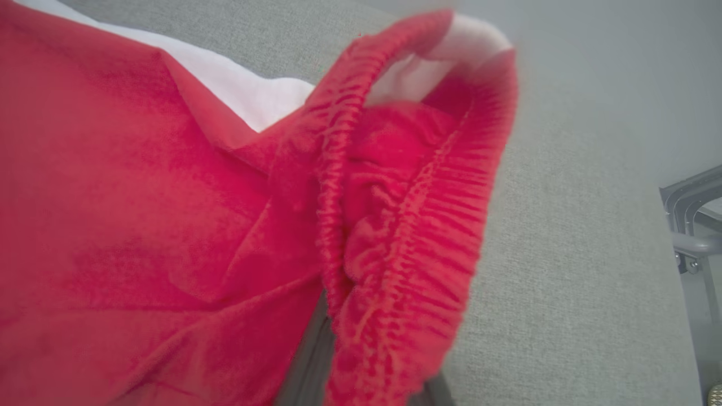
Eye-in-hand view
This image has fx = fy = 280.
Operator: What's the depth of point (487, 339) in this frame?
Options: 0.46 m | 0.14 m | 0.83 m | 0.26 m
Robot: 0.14 m
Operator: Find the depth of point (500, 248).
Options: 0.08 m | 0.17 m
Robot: 0.17 m
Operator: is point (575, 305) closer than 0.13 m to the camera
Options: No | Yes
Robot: No
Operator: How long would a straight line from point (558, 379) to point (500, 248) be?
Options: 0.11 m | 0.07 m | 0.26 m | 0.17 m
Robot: 0.07 m
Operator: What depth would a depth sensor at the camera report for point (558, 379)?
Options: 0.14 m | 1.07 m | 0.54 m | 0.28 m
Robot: 0.14 m
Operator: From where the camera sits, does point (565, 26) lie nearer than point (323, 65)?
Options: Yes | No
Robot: No
